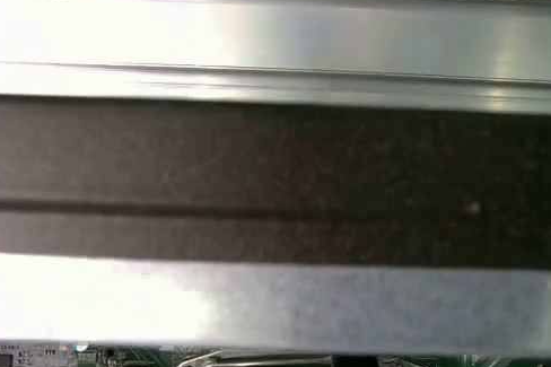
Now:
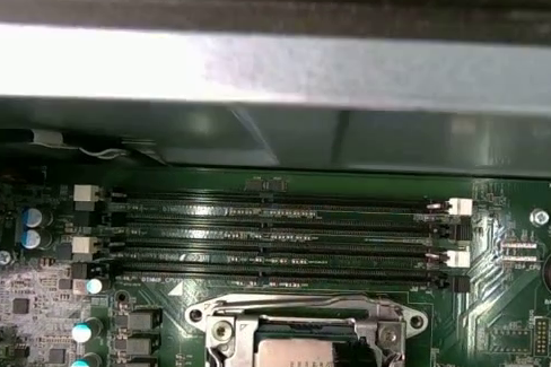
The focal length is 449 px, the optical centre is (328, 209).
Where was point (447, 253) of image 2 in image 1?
hidden
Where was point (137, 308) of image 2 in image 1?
[126, 364]
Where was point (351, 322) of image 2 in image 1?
out of view
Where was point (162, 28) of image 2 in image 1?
[108, 256]
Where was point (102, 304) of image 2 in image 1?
[89, 359]
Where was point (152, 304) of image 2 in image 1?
[143, 360]
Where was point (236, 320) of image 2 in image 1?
out of view
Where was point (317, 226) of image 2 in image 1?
hidden
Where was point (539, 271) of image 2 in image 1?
hidden
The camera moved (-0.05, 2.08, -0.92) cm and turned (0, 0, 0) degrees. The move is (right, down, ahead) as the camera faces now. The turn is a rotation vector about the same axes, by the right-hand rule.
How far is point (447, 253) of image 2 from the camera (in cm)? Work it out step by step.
Match in image 1: hidden, so can't triangulate
Depth ~ 17.9 cm
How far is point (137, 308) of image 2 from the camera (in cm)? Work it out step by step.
Match in image 1: (126, 364)
Lens distortion: small
Corrected for the turn = (126, 364) rotated by (0, 0, 0) degrees = (126, 364)
Disparity in y = 364 - 308 = 56 px
Pixels from centre = 364 - 209 = 155 px
Depth = (focal length * move down - pixels from centre * move ahead) / disparity = (449 * 2.08 - 155 * (-0.92)) / 56 = (933.92 - (-142.6)) / 56 = 1076.52 / 56 = 19.2 cm
